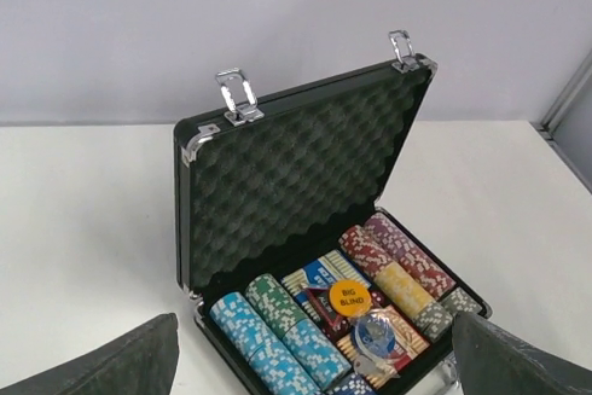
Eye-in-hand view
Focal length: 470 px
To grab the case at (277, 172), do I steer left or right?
left

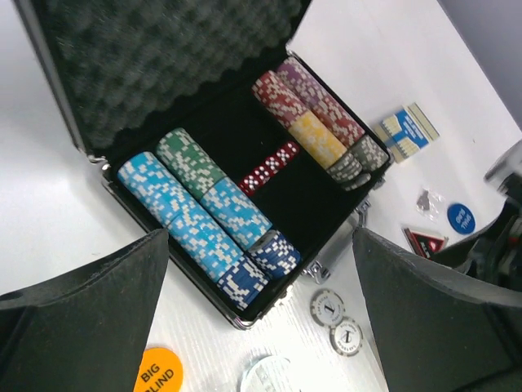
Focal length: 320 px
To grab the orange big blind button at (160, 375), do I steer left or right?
left

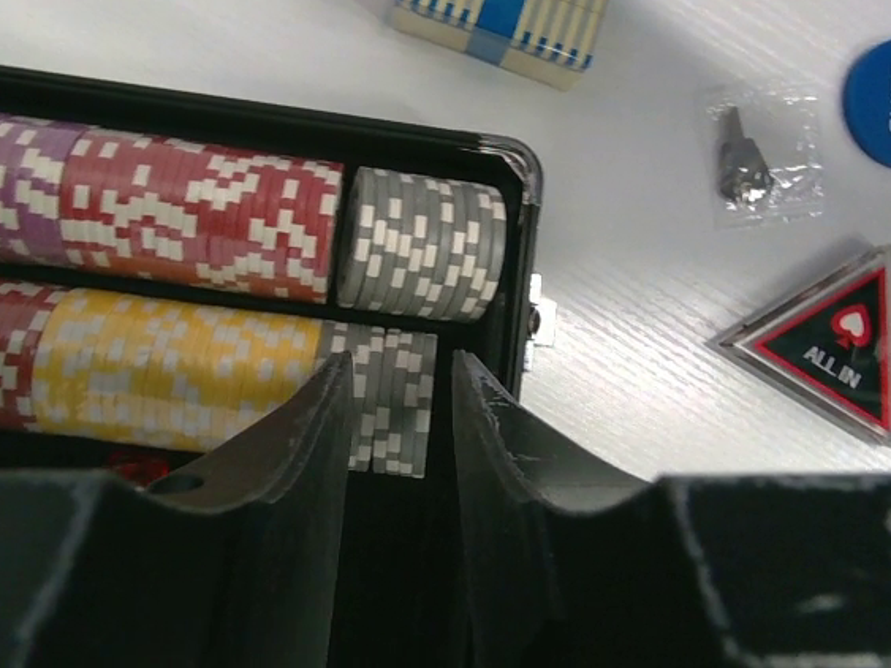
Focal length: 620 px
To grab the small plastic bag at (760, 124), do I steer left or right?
right

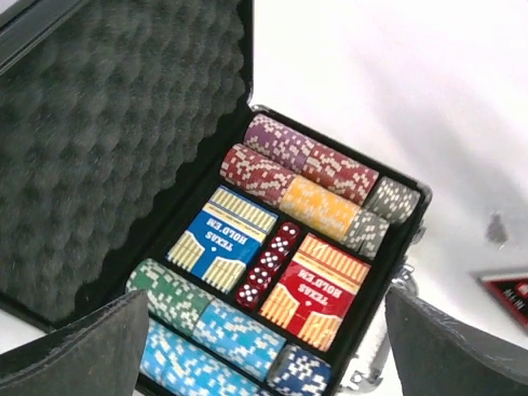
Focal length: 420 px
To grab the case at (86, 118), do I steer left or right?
left

